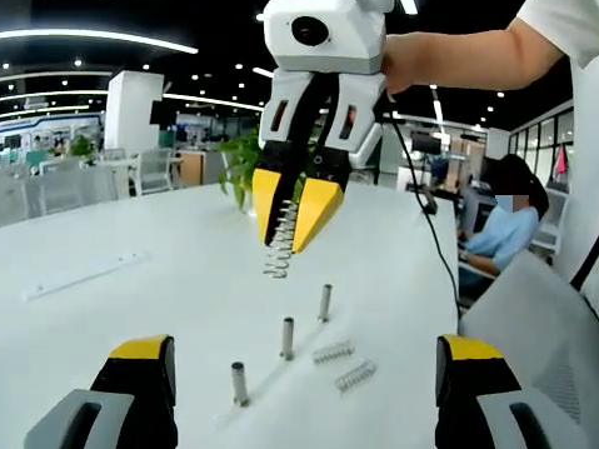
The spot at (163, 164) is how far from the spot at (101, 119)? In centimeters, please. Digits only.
415.0

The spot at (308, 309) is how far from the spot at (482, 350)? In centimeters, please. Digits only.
32.8

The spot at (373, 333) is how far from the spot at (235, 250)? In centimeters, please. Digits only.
35.2

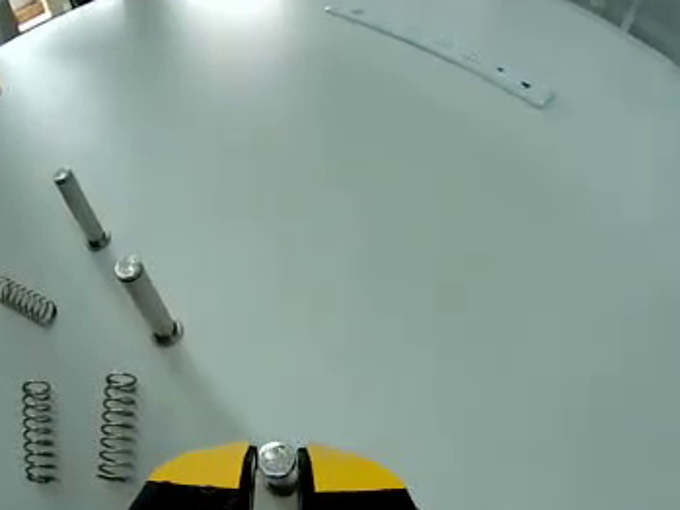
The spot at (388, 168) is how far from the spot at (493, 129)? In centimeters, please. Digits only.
11.6

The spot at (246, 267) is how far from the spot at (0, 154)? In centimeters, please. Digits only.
28.1

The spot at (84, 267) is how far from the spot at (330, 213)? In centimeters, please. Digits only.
15.4

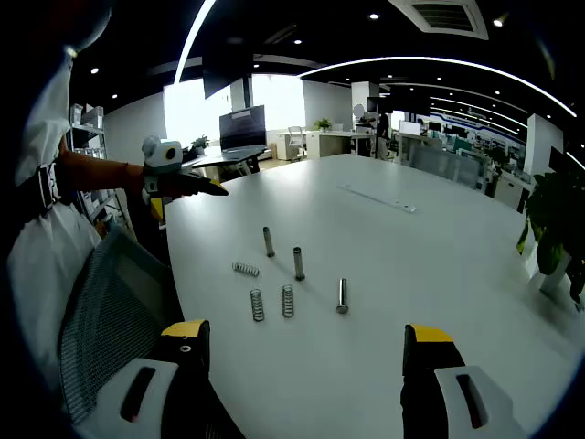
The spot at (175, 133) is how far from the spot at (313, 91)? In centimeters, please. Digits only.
371.1

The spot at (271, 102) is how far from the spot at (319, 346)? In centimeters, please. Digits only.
502.9

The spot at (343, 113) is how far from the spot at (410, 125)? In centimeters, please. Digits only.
361.1

